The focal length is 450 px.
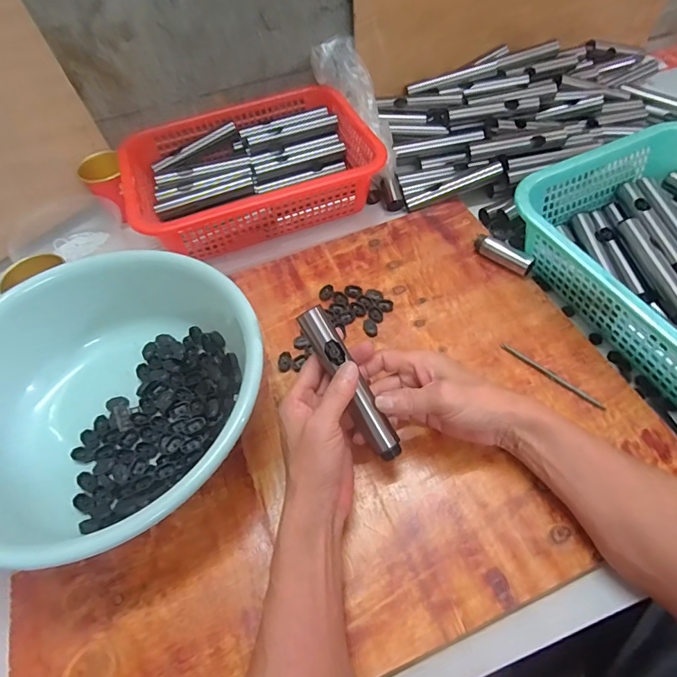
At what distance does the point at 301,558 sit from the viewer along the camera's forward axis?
33.6 centimetres

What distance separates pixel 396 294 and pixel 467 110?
0.346 metres

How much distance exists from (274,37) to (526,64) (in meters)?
0.404

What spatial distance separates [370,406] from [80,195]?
529 mm

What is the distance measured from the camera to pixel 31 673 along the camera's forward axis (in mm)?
350

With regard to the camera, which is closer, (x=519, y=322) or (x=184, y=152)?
(x=519, y=322)

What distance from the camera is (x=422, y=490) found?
41.5cm

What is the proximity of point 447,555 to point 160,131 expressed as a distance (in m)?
0.680

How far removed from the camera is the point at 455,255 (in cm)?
58.1

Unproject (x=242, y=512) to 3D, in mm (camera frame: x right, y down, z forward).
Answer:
(-89, 162, 415)

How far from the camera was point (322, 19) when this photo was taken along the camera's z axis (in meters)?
0.632

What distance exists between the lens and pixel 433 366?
1.306ft

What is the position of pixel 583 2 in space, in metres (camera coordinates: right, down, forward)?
(0.405, -0.557, 0.742)

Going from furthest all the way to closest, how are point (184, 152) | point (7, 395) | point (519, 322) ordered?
point (184, 152), point (519, 322), point (7, 395)

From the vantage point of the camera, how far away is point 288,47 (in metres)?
0.646

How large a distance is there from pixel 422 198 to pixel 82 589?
588 mm

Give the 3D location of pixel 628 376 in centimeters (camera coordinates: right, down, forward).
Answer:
(30.8, 4.0, 47.6)

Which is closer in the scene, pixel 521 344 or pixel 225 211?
pixel 521 344

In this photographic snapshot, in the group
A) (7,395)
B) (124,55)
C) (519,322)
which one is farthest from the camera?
(124,55)

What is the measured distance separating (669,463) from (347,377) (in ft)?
1.022

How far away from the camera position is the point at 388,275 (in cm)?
56.7

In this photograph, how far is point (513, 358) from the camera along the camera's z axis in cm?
48.3

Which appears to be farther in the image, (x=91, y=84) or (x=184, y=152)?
(x=184, y=152)
